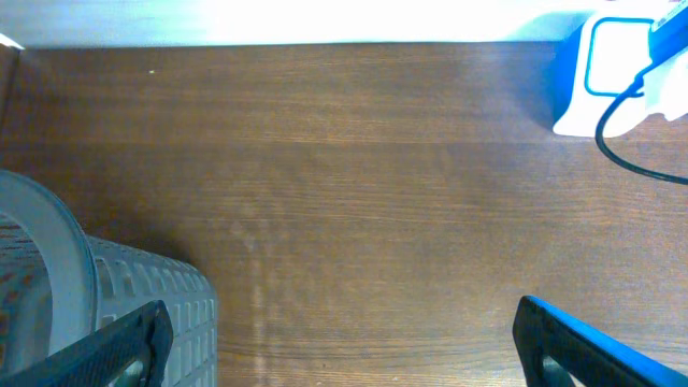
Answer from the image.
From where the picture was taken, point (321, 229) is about 44.5 centimeters away.
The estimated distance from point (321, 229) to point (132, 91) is 34.2 centimeters.
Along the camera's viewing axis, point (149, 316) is 8.7 centimeters out.
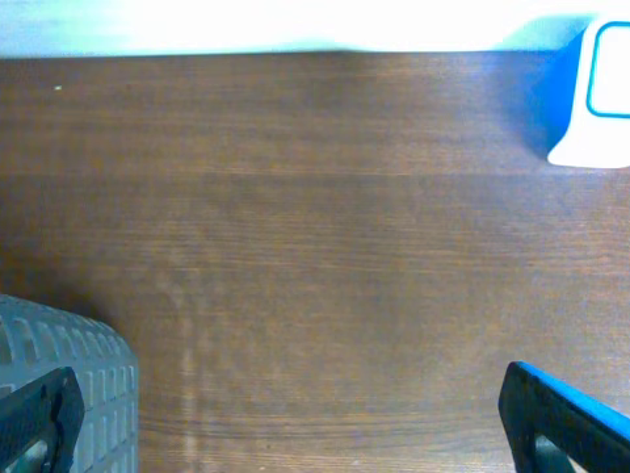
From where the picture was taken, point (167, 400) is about 41.5 centimeters away.
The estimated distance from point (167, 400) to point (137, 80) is 36.1 centimeters.
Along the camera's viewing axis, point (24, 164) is 47.0 centimeters out.
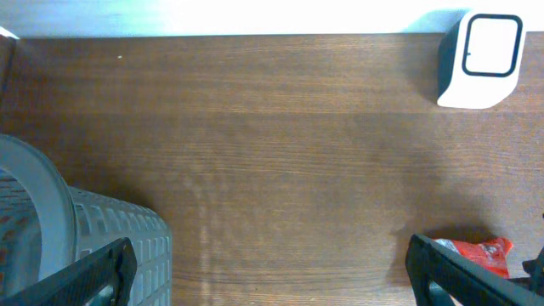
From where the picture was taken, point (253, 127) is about 46.4 centimeters away.
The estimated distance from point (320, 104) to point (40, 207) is 39.1 centimeters.
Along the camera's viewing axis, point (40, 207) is 16.9 centimeters out.
